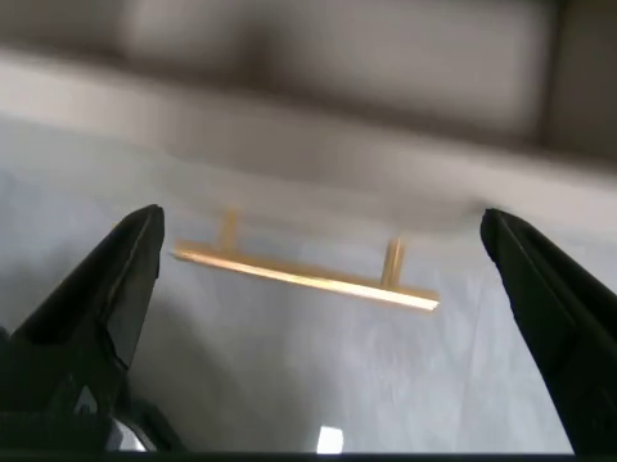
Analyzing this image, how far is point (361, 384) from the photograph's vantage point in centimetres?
63.7

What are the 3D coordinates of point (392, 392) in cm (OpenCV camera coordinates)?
(12.6, 24.2, 63.6)

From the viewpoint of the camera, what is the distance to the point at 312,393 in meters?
0.637

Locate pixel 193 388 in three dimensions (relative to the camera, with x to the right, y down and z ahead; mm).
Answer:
(-178, 243, 642)

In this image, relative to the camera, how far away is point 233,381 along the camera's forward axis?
0.643 meters

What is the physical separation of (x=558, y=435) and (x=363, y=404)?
291 mm

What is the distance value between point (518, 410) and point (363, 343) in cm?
25.1

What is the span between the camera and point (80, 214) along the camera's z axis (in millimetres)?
662

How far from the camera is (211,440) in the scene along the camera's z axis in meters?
0.633

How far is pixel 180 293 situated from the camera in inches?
25.58

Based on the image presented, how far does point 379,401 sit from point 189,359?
0.296 metres

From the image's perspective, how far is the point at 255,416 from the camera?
2.096 ft

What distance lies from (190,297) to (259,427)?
226 mm

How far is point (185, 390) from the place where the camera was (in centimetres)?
64.1

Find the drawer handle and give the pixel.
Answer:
(304, 277)
